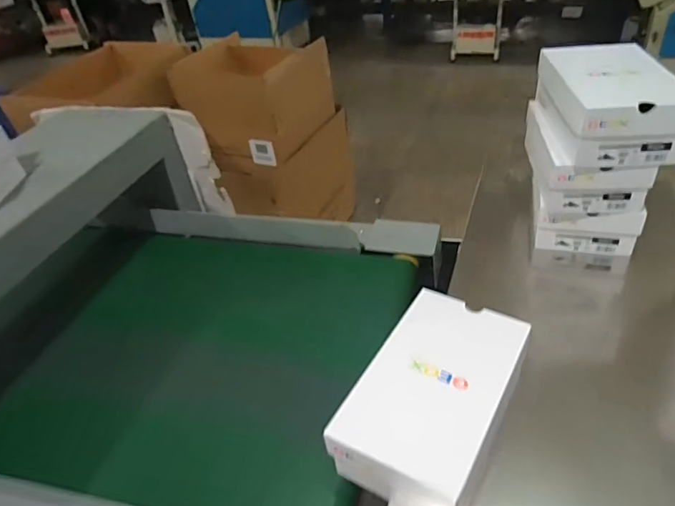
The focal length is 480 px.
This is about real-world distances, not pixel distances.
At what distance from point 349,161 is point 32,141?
1331mm

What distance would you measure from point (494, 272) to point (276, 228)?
0.57 m

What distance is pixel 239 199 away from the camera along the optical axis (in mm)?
1929

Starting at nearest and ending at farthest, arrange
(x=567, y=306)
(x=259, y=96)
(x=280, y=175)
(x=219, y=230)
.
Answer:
(x=567, y=306) < (x=219, y=230) < (x=259, y=96) < (x=280, y=175)

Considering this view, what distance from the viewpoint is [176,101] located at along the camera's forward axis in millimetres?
1839

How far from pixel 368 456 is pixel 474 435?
0.442ft

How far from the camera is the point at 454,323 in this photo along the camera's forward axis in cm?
72.2

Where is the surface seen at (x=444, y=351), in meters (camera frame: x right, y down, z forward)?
(0.155, 0.141, 0.686)

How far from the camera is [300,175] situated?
77.32 inches

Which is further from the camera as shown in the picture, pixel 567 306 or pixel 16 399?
pixel 567 306

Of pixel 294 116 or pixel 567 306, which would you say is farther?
pixel 294 116

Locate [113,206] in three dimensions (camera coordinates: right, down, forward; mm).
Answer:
(-473, -100, 1094)

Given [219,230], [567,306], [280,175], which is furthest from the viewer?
[280,175]

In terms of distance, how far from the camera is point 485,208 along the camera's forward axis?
4.014 feet

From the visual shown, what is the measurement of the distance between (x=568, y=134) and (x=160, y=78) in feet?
4.90

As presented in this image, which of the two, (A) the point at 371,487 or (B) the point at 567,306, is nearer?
(A) the point at 371,487

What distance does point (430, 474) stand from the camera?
576mm

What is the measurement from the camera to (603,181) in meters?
0.82

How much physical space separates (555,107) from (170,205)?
35.63 inches

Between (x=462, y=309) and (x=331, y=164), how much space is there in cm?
146.7

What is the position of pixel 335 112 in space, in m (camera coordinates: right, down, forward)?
(-0.003, -0.601, 2.078)

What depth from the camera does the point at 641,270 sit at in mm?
1139

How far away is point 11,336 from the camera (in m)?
1.02
